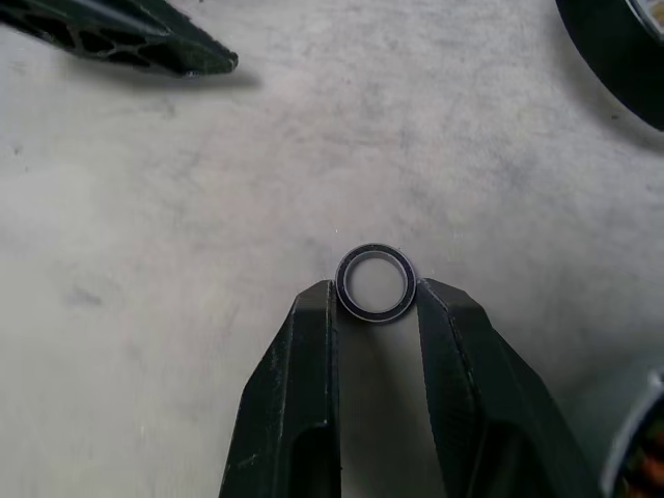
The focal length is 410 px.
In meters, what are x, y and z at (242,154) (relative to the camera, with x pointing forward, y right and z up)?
(0.121, -0.025, 0.028)

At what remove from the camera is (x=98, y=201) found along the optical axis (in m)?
0.116

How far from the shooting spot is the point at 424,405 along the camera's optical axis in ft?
0.311

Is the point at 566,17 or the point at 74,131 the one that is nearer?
the point at 566,17

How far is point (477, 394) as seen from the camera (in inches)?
2.39

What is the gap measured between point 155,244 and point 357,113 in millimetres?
70

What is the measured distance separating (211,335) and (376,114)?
0.261 feet

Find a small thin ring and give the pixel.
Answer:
(375, 283)

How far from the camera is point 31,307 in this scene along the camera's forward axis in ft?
0.346

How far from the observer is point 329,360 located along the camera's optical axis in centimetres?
6.8

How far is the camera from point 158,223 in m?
0.113

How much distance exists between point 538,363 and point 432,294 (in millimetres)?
34

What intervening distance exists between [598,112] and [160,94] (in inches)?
5.33

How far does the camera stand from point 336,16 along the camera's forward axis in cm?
13.9

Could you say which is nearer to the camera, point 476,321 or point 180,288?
point 476,321

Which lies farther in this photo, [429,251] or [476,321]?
[429,251]

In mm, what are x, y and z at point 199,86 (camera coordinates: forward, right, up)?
(130, -40, 52)

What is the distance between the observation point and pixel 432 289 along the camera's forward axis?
0.092 metres
